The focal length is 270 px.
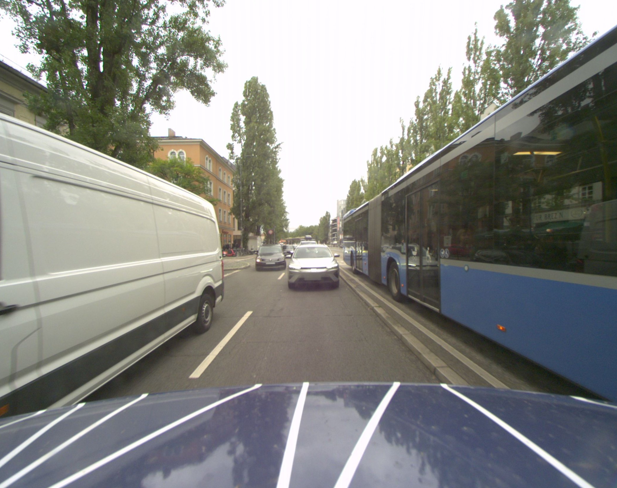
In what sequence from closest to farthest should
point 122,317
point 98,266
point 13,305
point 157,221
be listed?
1. point 13,305
2. point 98,266
3. point 122,317
4. point 157,221

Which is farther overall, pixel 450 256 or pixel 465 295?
pixel 450 256

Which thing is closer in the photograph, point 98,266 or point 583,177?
point 98,266

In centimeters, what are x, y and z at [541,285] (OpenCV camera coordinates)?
(195, 34, 226)

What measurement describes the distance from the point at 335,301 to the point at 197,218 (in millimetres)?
4437

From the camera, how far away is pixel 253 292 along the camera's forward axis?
939 cm

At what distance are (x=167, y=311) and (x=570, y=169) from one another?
490 cm

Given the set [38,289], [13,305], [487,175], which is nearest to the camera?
[13,305]

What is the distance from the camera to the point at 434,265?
13.8 feet

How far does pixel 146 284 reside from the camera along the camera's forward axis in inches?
121

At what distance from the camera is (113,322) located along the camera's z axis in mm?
2554

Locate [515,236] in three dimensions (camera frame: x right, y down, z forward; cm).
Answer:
(421, -14, 552)

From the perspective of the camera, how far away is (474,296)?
315cm

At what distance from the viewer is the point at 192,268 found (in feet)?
14.3

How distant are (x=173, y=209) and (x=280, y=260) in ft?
40.2

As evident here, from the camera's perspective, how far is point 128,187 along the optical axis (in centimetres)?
309

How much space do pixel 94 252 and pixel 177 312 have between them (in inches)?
64.8

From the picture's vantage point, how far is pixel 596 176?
150 inches

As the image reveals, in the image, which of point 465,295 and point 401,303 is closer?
point 465,295

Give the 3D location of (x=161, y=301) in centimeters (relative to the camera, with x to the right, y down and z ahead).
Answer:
(-188, 73, 339)

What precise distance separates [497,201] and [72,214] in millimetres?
7053

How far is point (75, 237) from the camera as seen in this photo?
2.27 metres

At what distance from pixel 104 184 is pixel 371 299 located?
20.9 feet
